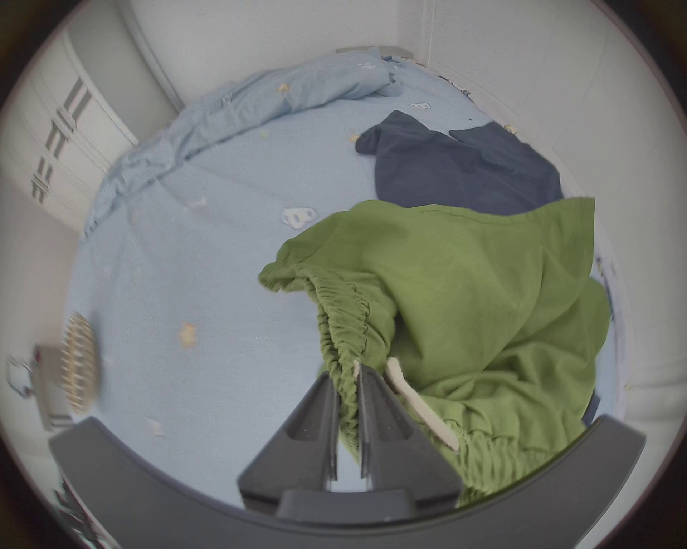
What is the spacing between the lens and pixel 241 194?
0.270 metres

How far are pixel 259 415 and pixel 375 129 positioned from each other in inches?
16.47

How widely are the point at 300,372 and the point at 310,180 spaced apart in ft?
0.851

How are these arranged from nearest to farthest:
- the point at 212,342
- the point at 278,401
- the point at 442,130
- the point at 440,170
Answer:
the point at 278,401, the point at 212,342, the point at 440,170, the point at 442,130

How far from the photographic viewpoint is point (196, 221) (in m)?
0.266

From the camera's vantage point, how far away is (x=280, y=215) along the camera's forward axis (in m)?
0.245

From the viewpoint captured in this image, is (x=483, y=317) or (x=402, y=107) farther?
(x=402, y=107)

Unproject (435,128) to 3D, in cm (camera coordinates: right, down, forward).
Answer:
(18.7, -29.2, 28.5)

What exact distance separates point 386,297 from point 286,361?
0.127 meters

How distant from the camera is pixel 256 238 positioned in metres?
0.236

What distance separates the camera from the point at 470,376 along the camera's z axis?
131mm

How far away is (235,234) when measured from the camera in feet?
0.799

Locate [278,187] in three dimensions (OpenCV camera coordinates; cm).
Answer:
(-10.0, -13.6, 26.4)

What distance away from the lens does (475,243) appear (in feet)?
0.532

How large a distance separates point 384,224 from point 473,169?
22.4 cm

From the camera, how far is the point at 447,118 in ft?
0.985

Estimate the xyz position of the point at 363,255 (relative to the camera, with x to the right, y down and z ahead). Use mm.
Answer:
(18, -18, 164)

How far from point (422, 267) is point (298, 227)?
162 millimetres

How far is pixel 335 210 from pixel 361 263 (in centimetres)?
10.9

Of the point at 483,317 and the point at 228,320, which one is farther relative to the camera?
the point at 228,320

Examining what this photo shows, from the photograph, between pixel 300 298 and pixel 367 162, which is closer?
pixel 300 298

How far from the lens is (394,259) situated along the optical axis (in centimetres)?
15.3

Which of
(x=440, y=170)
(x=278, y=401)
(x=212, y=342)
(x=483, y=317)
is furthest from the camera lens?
(x=440, y=170)
